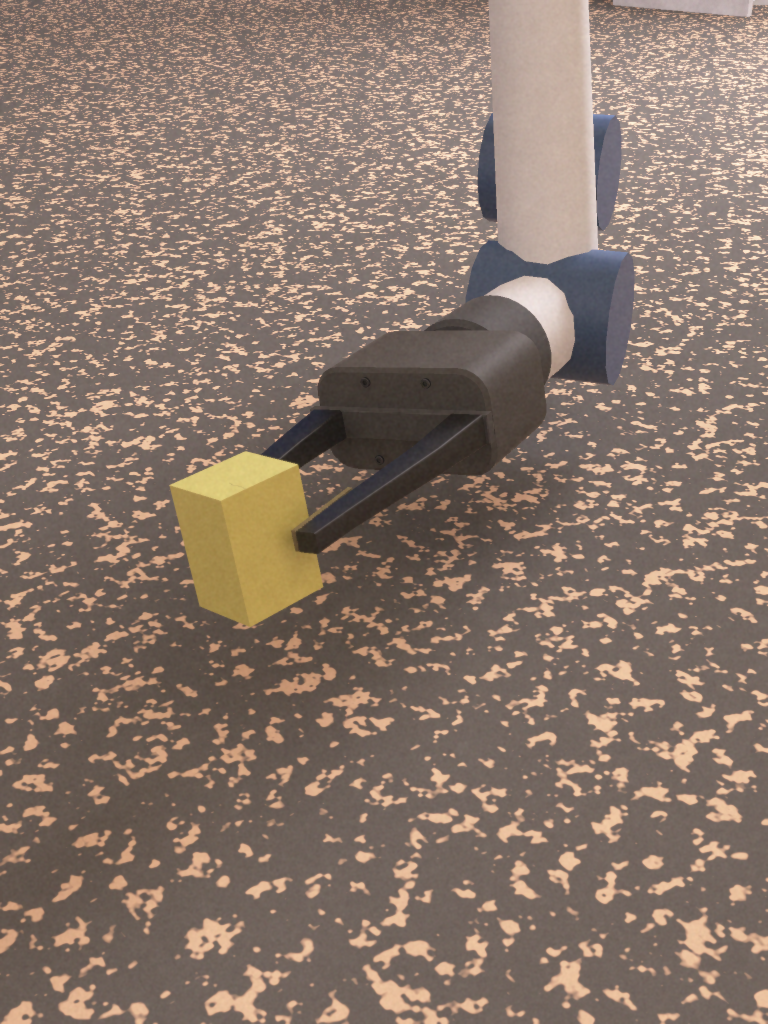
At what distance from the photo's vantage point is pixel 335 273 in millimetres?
1096

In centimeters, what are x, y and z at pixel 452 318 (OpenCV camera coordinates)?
(3.6, -10.0, 67.1)

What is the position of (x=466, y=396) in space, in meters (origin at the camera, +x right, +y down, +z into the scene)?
(0.039, -0.054, 0.608)

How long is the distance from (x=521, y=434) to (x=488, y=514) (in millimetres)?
92

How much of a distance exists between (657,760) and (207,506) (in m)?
0.21

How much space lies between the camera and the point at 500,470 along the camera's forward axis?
2.514ft

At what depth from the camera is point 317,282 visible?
1076mm

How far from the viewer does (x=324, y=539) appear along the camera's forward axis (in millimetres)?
519

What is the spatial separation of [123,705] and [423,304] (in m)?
0.53

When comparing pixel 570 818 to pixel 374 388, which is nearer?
pixel 570 818

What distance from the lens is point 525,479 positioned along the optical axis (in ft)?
2.48

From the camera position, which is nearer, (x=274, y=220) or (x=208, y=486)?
(x=208, y=486)

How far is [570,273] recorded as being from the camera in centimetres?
73.3

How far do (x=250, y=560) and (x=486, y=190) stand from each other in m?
0.47

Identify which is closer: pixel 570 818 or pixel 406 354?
pixel 570 818

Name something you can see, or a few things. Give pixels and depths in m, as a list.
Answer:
- block (245, 536): 0.510 m

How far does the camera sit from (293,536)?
52.0 cm

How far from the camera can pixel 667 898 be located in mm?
466
